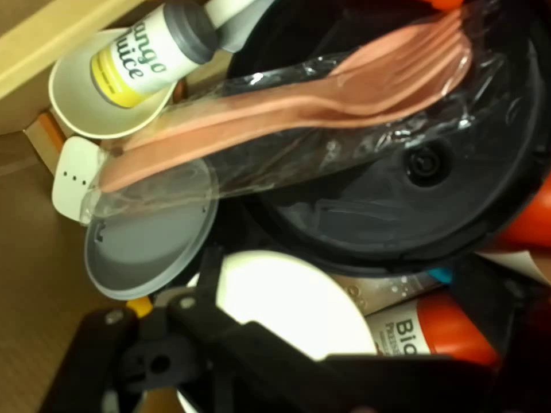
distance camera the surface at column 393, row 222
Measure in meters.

It's 0.144 m away.

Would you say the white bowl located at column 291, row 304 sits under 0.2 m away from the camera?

yes

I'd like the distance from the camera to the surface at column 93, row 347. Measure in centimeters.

About 9.5 cm from the camera.

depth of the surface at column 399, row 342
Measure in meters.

0.164 m.

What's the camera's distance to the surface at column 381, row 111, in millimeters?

Maybe 138 mm.

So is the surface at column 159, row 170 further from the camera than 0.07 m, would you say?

yes

